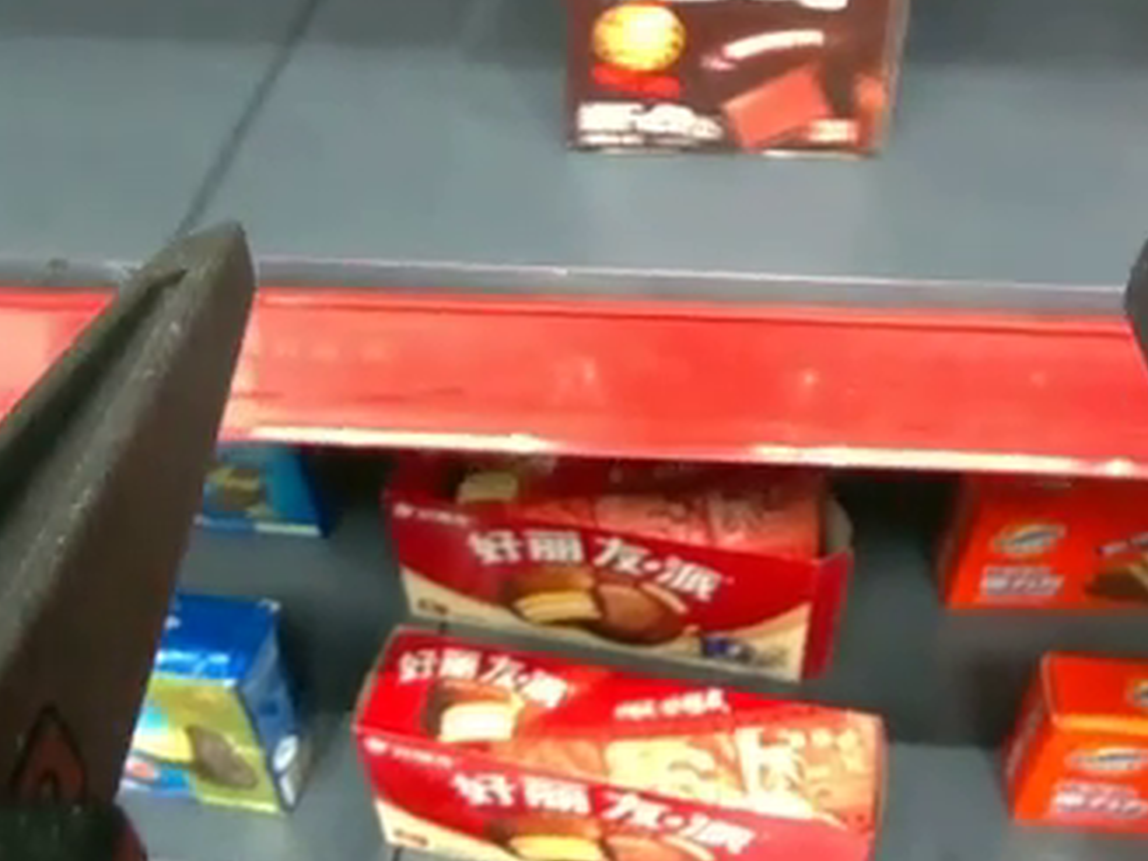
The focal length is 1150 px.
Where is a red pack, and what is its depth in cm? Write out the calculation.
Position in the image: (680, 792)
Edge pixels: (358, 732), (874, 830)
Span in the image = √((874 − 358)² + (830 − 732)²) = 525 px
True span ≈ 23.4 cm
Distance from the camera = focal length × true span / span in the image = 1150 × 23.4 / 525 = 51.3 cm
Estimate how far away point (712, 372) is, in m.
0.29
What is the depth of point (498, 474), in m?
0.62
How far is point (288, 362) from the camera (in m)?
0.30
